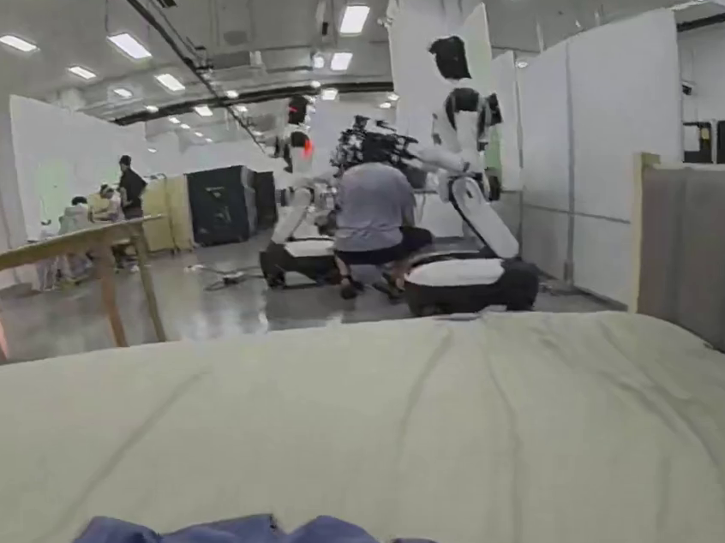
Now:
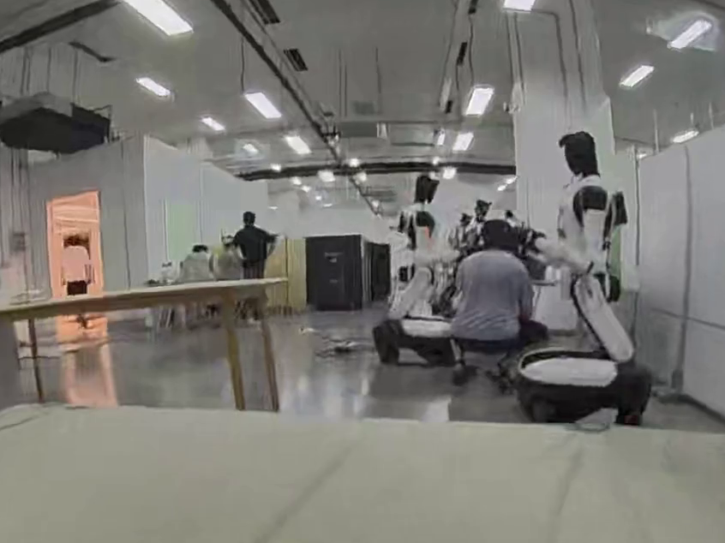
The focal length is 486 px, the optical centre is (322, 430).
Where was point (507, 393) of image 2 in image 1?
[397, 303]
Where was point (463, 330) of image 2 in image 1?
[346, 243]
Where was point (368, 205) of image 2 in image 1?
[249, 136]
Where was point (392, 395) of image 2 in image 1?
[284, 318]
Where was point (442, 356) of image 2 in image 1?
[329, 274]
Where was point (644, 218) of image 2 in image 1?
[526, 122]
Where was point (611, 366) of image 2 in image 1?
[497, 263]
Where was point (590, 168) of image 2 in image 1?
[462, 71]
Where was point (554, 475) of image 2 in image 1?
[419, 363]
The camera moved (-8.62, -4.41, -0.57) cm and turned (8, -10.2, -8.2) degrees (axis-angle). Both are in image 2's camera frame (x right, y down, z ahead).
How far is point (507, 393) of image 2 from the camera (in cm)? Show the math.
Match in image 1: (397, 303)
Lens distortion: too large to triangulate
Depth: about 298.7 cm
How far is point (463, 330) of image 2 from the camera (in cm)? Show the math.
Match in image 1: (346, 243)
Lens distortion: too large to triangulate
Depth: about 300.3 cm
